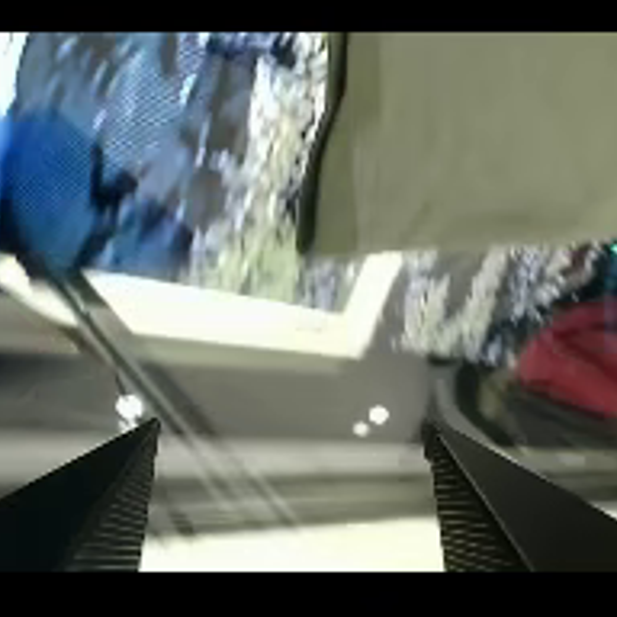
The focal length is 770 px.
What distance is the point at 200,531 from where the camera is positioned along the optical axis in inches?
11.41

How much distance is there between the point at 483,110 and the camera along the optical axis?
11.05 inches

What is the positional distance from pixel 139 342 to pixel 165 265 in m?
0.03

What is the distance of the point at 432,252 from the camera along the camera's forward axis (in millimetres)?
298

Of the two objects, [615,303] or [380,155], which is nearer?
[380,155]

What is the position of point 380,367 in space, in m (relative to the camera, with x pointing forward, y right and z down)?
(0.310, 0.029, 0.024)

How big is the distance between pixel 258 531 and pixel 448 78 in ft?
0.61

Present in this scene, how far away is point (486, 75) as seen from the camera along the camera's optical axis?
27.5 cm

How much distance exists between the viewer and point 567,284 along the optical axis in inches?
14.07

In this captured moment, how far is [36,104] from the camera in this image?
193mm

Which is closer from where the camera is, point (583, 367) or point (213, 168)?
point (213, 168)

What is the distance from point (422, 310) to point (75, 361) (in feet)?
0.46

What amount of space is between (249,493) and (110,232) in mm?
126

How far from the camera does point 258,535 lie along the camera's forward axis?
1.015ft

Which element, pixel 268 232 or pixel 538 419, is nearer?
pixel 268 232

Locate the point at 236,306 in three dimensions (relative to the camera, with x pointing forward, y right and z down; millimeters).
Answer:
(256, -24, -1)

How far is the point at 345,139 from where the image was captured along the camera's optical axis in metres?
0.25

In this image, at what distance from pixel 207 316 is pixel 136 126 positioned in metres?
0.07

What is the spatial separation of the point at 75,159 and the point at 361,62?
0.10 metres

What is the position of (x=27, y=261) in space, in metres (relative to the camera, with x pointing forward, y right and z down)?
(0.208, -0.077, -0.013)

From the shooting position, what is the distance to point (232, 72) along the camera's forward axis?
0.22m
